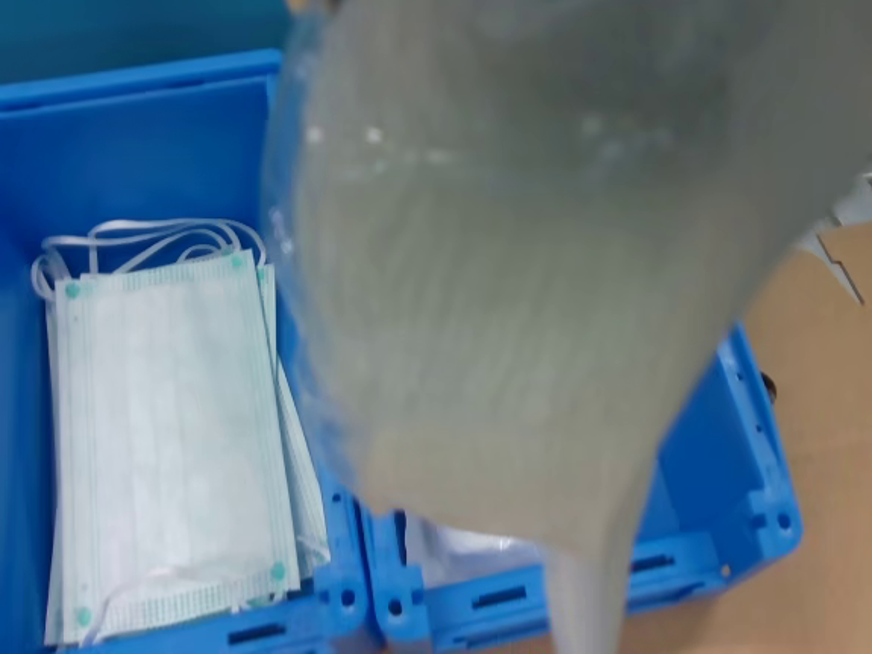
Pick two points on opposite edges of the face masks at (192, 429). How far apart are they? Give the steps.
True size: about 10.9 cm
Endpoints: (53, 435), (299, 426)
Size in the image = sqrt((299 - 53)^2 + (435 - 426)^2) = 246 px
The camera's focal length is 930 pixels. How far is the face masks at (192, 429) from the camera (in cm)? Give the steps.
Distance from the camera = focal length * true size / size in the image = 930 * 10.9 / 246 = 41.2 cm
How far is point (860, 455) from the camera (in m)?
0.465
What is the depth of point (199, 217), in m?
0.471
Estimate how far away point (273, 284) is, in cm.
47.3
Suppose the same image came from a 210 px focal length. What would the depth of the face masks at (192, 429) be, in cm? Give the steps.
Distance from the camera = focal length * true size / size in the image = 210 * 10.9 / 246 = 9.3 cm
